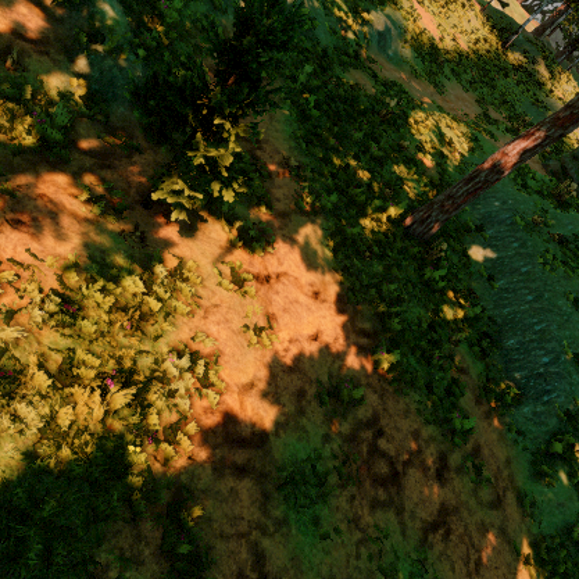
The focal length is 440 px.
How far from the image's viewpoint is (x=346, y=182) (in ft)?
39.0

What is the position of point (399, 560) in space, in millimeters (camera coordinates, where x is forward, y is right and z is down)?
(7040, 1713, 4332)

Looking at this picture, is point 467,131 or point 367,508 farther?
point 467,131

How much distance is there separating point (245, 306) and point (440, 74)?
1831 centimetres

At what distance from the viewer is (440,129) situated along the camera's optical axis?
1709 cm

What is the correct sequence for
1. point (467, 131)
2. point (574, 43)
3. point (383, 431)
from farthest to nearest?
point (574, 43) > point (467, 131) > point (383, 431)

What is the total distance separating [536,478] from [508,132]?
54.8 ft

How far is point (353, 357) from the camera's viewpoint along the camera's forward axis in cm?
898

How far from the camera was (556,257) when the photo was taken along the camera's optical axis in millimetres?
13879

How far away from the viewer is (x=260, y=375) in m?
7.05

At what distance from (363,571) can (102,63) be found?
9.28 meters

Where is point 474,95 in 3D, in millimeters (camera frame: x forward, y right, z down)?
(23416, 8816, -9381)

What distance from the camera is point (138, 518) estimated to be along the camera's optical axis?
4.58 metres

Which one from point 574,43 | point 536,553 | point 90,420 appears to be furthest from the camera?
point 574,43

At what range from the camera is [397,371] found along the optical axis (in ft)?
31.5

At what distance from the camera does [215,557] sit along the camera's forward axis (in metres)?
5.07

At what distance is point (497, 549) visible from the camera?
874 cm

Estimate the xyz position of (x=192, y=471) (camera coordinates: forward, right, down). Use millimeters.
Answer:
(5354, -1239, 2296)

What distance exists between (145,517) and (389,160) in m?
12.1

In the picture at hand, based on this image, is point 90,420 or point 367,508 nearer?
point 90,420

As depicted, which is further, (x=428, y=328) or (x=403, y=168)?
(x=403, y=168)

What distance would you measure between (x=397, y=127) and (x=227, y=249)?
981 cm

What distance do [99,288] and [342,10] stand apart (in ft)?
48.7
